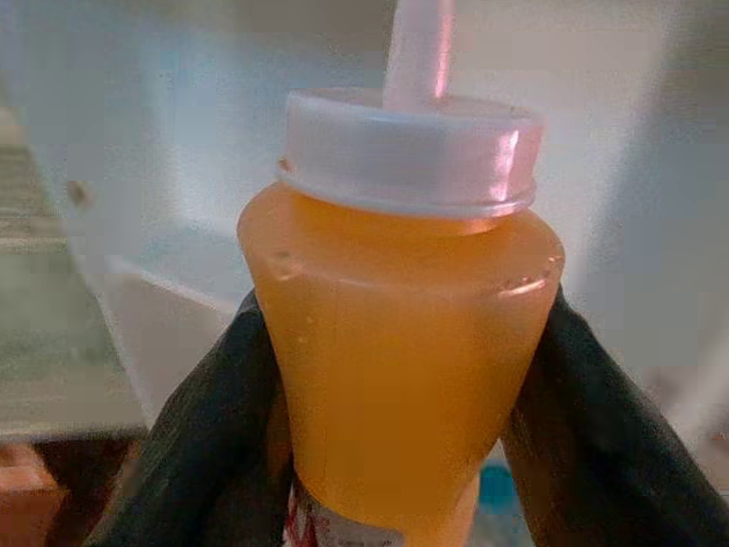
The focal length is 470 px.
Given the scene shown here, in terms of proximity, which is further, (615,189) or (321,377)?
(615,189)

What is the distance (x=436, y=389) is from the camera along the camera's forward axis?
6.1 centimetres

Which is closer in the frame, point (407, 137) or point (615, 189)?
point (407, 137)

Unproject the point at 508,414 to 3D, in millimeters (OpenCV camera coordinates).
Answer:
(23, 22, 74)

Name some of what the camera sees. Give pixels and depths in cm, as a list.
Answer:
- orange bottle [399,344]: 5.7 cm

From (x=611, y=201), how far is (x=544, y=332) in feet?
0.58

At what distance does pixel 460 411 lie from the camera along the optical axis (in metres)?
0.06

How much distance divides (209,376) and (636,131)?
0.20 meters

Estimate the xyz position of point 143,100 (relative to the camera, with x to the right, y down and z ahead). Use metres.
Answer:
(-0.131, -0.102, 0.271)

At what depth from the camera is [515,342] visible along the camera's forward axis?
62 mm

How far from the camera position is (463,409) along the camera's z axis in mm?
64

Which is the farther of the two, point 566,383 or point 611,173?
point 611,173

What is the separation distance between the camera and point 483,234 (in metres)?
0.06

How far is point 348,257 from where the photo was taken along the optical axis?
2.24 inches

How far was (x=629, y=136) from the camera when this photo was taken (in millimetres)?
197

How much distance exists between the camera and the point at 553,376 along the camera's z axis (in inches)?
2.55

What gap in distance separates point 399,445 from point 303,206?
0.04 metres

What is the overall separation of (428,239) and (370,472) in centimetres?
3.6
